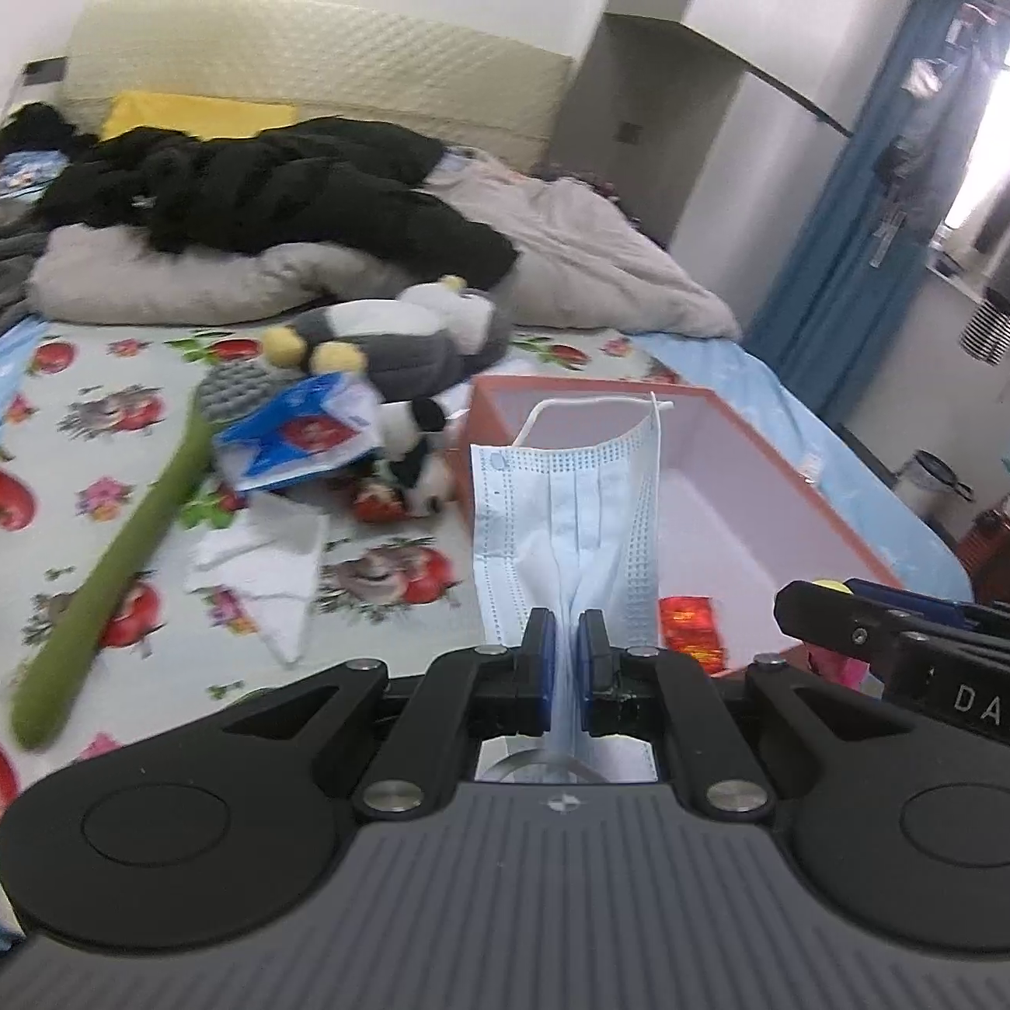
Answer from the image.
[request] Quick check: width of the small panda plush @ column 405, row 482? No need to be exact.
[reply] 0.08 m
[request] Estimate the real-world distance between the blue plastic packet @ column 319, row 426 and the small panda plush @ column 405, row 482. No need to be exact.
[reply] 0.09 m
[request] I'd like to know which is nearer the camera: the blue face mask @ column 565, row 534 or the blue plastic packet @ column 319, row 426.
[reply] The blue face mask
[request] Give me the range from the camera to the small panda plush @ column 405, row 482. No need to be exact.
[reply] 0.51 m
